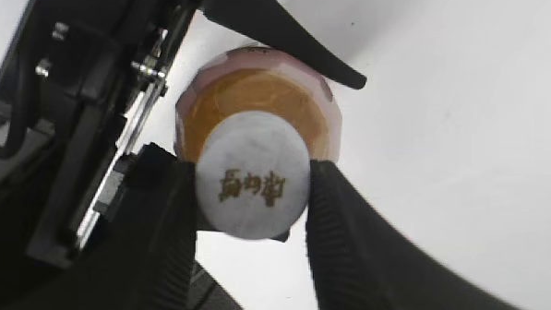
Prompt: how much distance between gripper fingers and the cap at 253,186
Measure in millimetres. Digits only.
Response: 12

